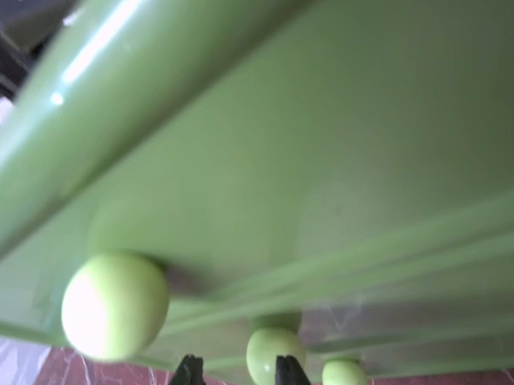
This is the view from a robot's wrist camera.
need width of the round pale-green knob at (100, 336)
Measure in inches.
About 0.9 inches, judging by the image.
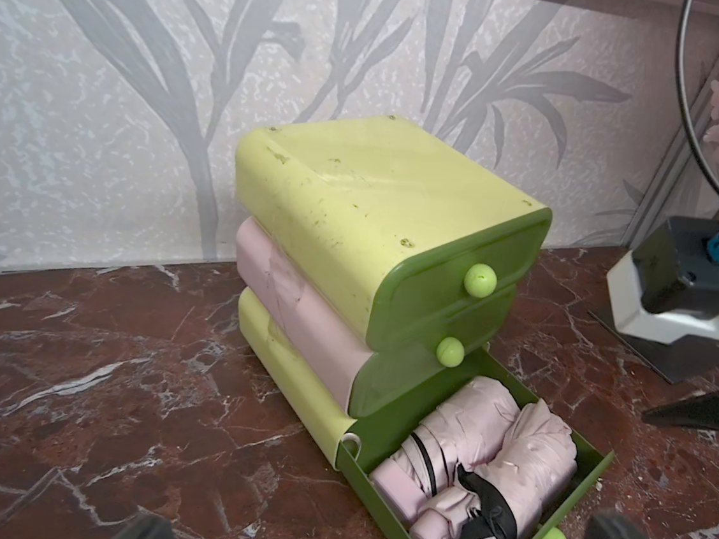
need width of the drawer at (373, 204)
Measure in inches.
About 7.9 inches, judging by the image.
